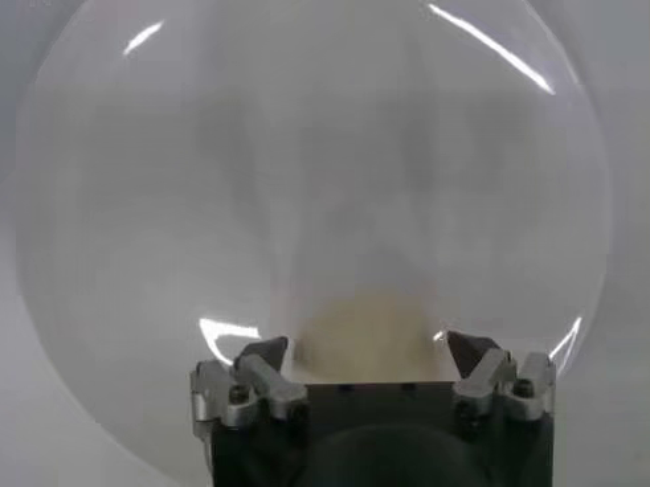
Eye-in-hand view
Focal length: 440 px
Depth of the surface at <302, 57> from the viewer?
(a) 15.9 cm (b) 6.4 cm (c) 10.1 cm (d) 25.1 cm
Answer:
d
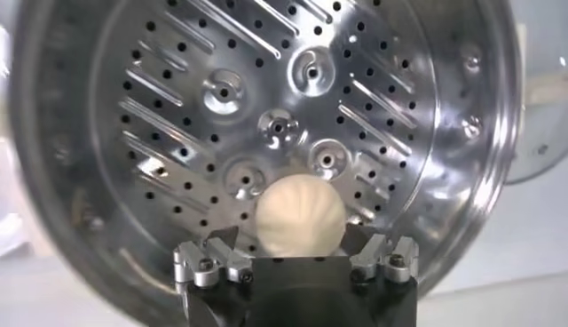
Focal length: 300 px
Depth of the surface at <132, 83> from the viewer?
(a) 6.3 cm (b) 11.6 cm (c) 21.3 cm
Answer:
c
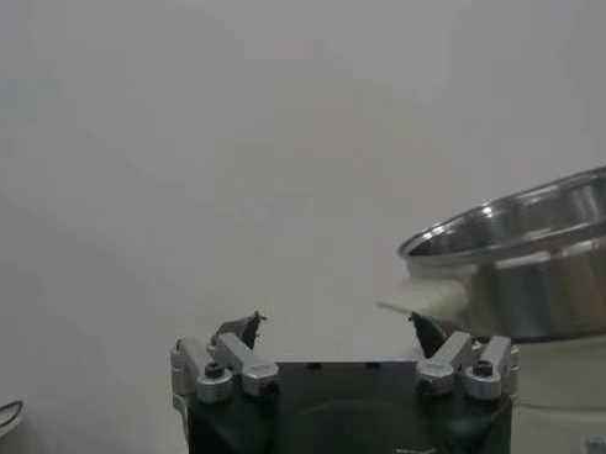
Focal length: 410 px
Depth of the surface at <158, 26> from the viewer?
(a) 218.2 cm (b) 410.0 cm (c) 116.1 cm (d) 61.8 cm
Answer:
d
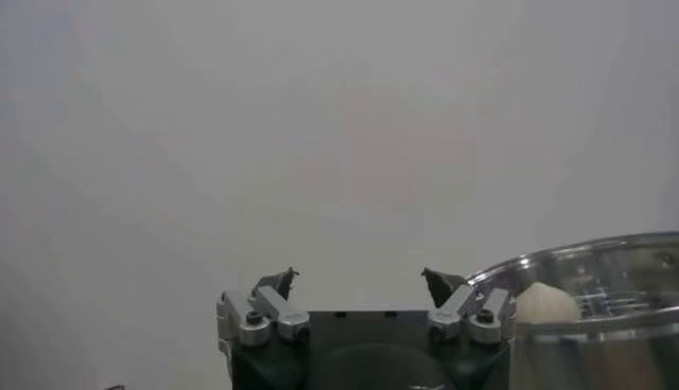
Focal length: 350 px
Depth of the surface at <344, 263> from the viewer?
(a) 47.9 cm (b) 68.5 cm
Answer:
b
